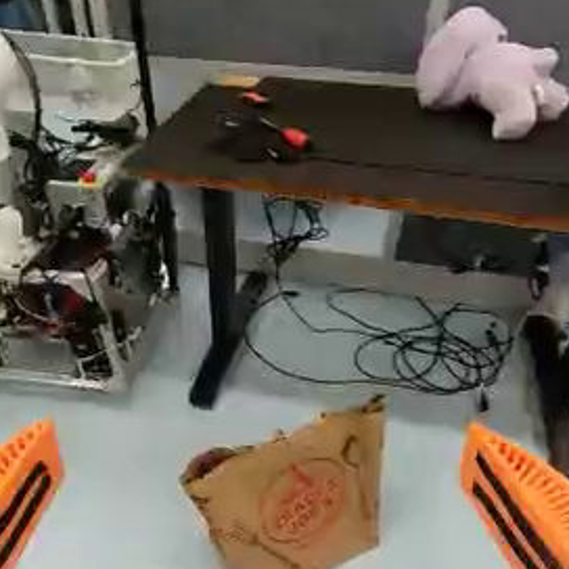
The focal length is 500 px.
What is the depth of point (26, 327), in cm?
137.8
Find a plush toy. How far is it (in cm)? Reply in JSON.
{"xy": [473, 63], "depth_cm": 99.3}
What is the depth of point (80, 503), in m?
1.096
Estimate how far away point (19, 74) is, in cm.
90.6
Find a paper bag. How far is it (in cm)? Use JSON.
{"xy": [287, 507], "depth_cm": 89.0}
